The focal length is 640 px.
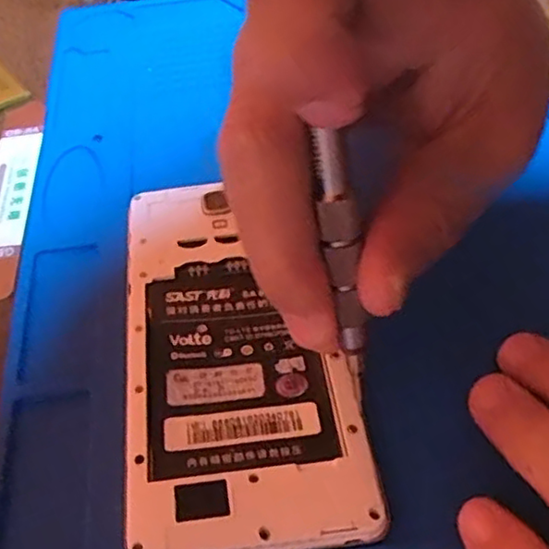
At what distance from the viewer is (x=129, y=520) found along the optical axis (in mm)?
171

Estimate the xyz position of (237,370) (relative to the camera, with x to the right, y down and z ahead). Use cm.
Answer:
(-1.2, 3.0, 20.4)

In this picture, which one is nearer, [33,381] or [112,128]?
[33,381]

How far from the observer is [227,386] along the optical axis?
0.200 metres

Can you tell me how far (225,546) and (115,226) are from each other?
0.437 ft

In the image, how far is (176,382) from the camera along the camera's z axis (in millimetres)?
200

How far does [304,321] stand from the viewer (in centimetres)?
15.1

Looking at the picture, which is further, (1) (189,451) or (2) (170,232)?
(2) (170,232)

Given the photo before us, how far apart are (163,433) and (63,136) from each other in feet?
0.534

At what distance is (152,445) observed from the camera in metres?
0.186

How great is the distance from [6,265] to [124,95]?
0.114m

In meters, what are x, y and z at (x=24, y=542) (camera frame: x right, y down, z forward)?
(-0.069, 0.074, 0.175)

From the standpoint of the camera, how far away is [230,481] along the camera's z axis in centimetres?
17.6

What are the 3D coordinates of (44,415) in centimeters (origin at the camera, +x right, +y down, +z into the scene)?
(-7.2, 4.4, 19.9)

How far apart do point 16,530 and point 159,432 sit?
0.047 metres

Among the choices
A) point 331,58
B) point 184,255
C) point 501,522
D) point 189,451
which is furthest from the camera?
point 184,255

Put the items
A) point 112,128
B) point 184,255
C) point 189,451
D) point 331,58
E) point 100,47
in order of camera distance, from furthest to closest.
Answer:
1. point 100,47
2. point 112,128
3. point 184,255
4. point 189,451
5. point 331,58

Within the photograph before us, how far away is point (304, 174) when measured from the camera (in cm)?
13.9

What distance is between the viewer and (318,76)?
0.112m

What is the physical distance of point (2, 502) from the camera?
182 millimetres

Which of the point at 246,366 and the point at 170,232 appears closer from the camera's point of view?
the point at 246,366

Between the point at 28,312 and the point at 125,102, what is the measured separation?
0.129 meters

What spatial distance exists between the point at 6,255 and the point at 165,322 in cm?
7.9
